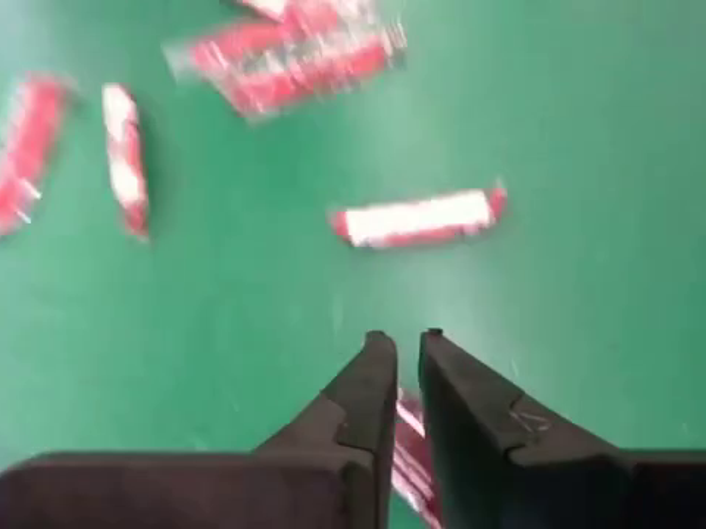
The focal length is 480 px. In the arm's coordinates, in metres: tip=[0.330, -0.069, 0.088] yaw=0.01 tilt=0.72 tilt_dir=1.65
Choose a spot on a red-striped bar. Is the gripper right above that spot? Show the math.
Red-striped bar: at (411, 456)
Going straight down, the gripper lands at: (404, 396)
Gap right in the image ≈ 0.002 m
Gap up in the image ≈ -0.023 m
Image right, in the arm's axes = (cos(yaw), sin(yaw)) = (cos(0.01), sin(0.01)) = (1.000, 0.010)
Image up, in the arm's axes = (-sin(yaw), cos(yaw)) = (-0.010, 1.000)
Move = gap right · image right + gap up · image up = 0.002 · (1.000, 0.010) + (-0.023) · (-0.010, 1.000) = (0.002, -0.023) m
New position = tip + move = (0.330, -0.069) + (0.002, -0.023) = (0.332, -0.092) m
Distance to move = √(0.002² + (-0.023)²) = 0.023 m
Lined up (within 0.02 m)? 0.023 ≥ 0.02, so no
